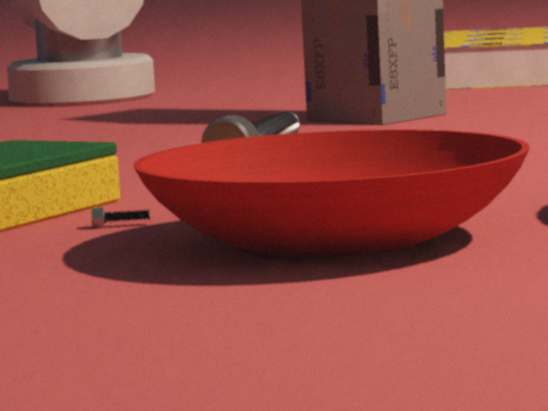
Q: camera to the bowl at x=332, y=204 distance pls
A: Roughly 25.5 inches.
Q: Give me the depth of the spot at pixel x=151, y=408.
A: Roughly 18.9 inches.
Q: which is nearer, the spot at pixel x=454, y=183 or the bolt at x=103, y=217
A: The spot at pixel x=454, y=183.
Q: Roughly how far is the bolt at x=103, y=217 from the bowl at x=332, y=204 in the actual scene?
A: Roughly 6.9 inches.
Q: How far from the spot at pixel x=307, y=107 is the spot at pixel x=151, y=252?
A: Roughly 19.4 inches.
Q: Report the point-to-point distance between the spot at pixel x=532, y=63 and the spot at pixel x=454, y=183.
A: Roughly 29.2 inches.
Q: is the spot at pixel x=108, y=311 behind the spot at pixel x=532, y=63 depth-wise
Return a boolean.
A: False
